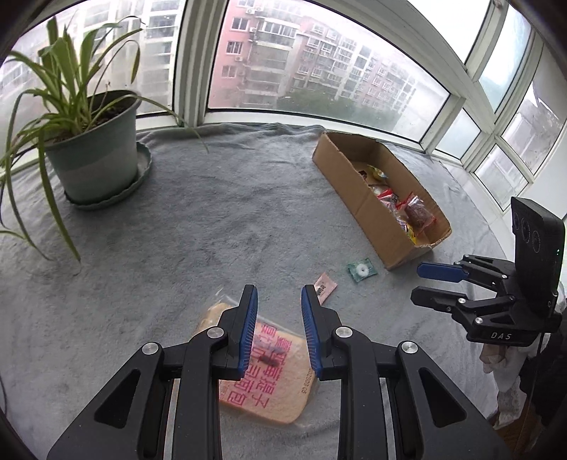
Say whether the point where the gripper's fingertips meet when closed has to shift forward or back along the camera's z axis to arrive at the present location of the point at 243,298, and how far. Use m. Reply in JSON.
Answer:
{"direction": "back", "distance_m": 0.025}

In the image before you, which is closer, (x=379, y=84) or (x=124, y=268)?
(x=124, y=268)

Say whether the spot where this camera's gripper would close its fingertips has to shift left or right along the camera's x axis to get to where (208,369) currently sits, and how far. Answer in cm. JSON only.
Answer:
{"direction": "left", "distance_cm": 2.3}

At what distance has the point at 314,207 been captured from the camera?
31.8 centimetres

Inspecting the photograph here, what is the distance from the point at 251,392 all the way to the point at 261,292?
107mm

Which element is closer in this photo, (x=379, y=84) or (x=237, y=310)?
(x=237, y=310)

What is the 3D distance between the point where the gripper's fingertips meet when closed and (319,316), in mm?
45

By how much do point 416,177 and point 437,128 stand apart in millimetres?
372

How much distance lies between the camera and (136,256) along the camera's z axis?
0.654 feet

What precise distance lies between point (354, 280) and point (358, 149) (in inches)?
11.79

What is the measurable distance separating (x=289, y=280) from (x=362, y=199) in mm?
164

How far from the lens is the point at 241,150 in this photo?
35.6 cm

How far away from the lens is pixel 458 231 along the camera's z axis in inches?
17.30

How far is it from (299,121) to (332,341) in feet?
1.643

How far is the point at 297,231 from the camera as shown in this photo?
0.281 m

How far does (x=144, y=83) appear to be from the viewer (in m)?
0.269

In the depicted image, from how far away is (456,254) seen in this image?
372 mm

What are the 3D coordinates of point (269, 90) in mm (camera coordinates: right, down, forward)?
(-23, -313, 395)

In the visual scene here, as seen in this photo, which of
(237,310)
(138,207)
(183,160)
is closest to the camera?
(237,310)

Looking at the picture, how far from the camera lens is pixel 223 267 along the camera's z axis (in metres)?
0.224

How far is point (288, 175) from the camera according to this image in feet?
1.144

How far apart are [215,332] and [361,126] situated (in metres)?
0.675

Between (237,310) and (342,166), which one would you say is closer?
(237,310)

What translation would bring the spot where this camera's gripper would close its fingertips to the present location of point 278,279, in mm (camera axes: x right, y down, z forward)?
(-2, 13, 102)

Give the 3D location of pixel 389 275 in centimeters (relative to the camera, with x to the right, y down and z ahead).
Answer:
(15.8, 5.7, 28.1)

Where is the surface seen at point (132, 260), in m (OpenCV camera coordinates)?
(-0.158, 0.027, 0.195)

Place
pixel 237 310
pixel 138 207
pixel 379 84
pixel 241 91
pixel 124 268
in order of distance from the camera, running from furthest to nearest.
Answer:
pixel 379 84 → pixel 241 91 → pixel 138 207 → pixel 124 268 → pixel 237 310
